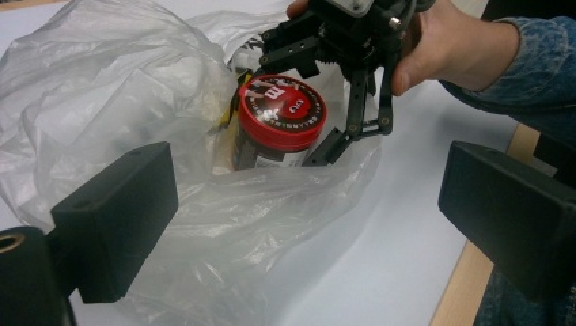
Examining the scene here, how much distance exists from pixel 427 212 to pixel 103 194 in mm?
285

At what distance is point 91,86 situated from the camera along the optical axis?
136 millimetres

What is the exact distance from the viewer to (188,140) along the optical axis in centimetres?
15.7

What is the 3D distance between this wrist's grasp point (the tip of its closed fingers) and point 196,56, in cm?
8.6

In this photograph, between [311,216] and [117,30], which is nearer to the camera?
[117,30]

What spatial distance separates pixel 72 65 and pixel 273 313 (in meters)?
0.182

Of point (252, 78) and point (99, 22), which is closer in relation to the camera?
point (99, 22)

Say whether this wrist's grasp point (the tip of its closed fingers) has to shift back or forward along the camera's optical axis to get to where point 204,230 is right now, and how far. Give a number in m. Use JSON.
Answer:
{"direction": "forward", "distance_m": 0.043}

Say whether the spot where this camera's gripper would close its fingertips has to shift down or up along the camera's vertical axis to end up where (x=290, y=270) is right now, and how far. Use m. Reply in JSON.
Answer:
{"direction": "down", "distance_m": 0.078}

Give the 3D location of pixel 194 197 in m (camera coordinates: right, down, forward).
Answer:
(-0.050, 0.018, 0.159)

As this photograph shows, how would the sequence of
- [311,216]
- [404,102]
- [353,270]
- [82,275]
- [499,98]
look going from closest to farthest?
[82,275], [311,216], [353,270], [499,98], [404,102]

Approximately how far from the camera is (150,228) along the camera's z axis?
0.261ft

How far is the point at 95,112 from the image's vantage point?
137 millimetres

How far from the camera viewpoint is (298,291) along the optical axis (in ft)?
0.692

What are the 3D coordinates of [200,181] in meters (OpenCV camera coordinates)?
(-0.050, 0.010, 0.169)

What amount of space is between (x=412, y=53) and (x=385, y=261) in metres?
0.164

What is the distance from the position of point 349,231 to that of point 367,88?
118 mm

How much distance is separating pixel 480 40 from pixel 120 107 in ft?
0.865

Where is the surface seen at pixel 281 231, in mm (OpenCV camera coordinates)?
(-4, 40, 175)

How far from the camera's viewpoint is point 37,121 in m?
0.133

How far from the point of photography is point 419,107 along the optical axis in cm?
39.0

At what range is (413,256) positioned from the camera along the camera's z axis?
25.1cm

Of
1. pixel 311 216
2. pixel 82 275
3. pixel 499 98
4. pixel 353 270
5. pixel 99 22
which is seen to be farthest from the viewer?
pixel 499 98

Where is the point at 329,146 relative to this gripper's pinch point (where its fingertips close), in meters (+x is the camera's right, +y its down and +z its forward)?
(0.020, -0.014, 0.100)

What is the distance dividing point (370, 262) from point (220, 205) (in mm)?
140

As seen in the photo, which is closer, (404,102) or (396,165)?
(396,165)

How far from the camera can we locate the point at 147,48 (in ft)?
0.459
